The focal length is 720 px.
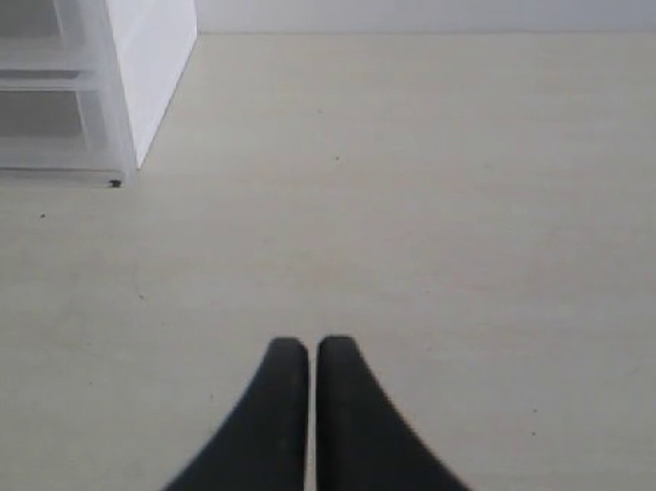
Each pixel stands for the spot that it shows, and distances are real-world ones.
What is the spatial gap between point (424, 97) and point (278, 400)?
49.6 cm

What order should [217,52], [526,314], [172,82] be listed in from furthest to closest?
[217,52] → [172,82] → [526,314]

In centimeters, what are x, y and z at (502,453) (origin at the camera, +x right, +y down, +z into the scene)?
(7.4, 8.8, 31.5)

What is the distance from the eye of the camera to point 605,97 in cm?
55.9

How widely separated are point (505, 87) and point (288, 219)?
239 mm

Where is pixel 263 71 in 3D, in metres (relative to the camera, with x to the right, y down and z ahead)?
(-0.055, -0.148, 0.606)

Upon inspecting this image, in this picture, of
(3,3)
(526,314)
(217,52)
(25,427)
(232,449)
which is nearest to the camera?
(232,449)

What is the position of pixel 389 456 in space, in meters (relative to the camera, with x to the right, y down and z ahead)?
(0.007, 0.024, 0.083)

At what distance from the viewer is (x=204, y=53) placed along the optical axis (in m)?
0.633

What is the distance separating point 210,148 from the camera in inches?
20.03

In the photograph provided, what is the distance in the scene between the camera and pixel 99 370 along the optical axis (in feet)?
1.159

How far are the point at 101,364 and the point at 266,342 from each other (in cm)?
8.0

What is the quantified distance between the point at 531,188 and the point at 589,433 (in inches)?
7.32

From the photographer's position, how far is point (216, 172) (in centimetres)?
48.5

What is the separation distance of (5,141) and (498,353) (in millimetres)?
338

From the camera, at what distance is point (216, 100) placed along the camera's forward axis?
22.23 inches

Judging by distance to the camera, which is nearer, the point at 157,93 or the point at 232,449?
the point at 232,449

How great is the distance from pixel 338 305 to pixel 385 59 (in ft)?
1.010

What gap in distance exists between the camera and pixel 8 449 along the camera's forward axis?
0.321 meters

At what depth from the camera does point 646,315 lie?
1.234ft

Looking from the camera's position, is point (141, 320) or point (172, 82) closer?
point (141, 320)

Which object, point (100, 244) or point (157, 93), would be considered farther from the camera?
point (157, 93)

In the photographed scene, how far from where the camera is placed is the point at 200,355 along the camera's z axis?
1.180 ft
